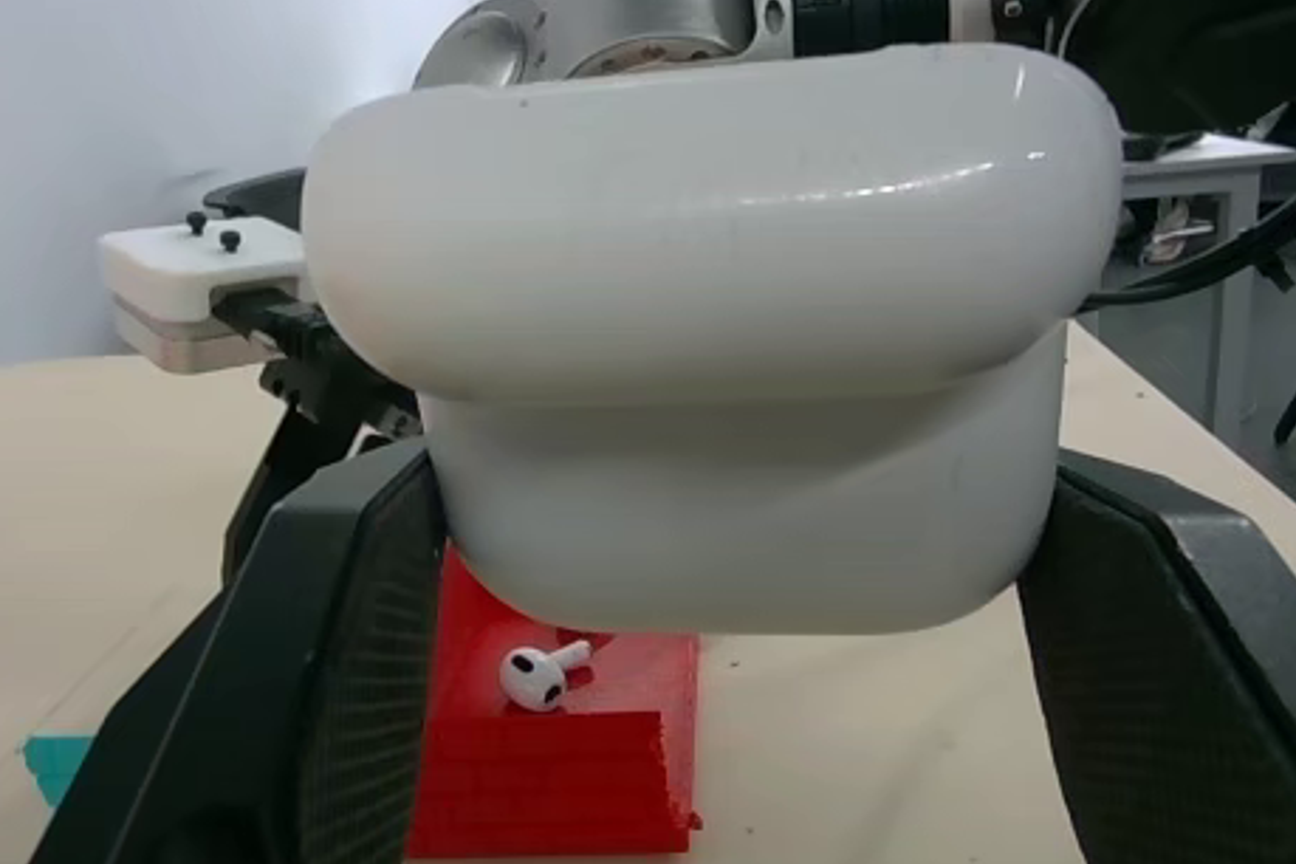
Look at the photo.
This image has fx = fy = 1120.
### the case near (x=704, y=348) how wide
[cm] Tell me briefly.
Around 4.6 cm, I'd say.

### Tell me the distance from the camera to the case near (x=704, y=348). [cm] Tell me briefly.
Somewhere near 7.3 cm.

